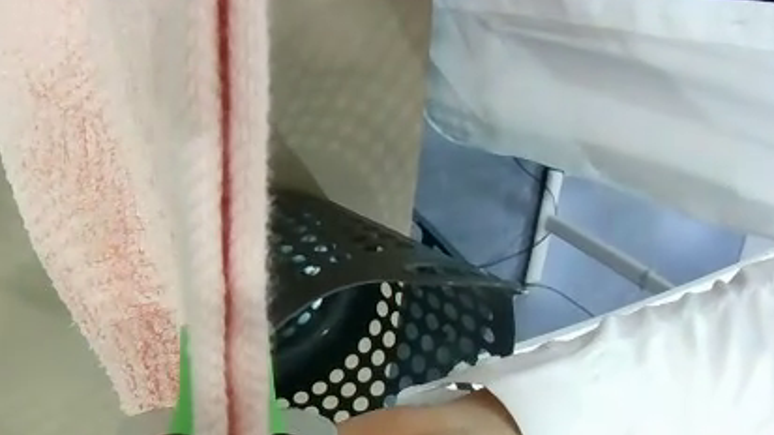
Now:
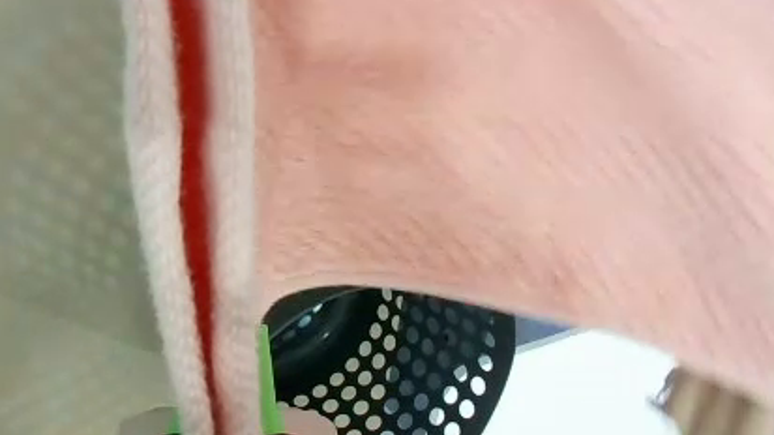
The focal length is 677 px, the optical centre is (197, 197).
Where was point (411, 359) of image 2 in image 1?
[410, 355]
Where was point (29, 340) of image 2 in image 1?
[29, 338]
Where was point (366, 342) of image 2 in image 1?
[365, 338]
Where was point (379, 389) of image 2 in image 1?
[379, 385]
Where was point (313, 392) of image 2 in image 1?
[313, 389]
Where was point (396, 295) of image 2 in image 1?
[395, 291]
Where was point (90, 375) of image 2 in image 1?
[90, 373]
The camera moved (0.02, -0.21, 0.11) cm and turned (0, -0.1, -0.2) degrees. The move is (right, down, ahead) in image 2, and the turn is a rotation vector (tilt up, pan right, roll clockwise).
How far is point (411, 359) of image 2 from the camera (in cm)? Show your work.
In image 1: (410, 355)
Lens distortion: too large to triangulate
Depth by eye ≈ 55.9 cm
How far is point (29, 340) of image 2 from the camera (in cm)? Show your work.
In image 1: (29, 338)
Lens distortion: small
Without the rotation = (29, 338) rotated by (0, 0.1, 0.2) degrees = (30, 337)
Parallax in y = 337 − 340 = -3 px, too small to triangulate
Depth by eye ≈ 55.0 cm
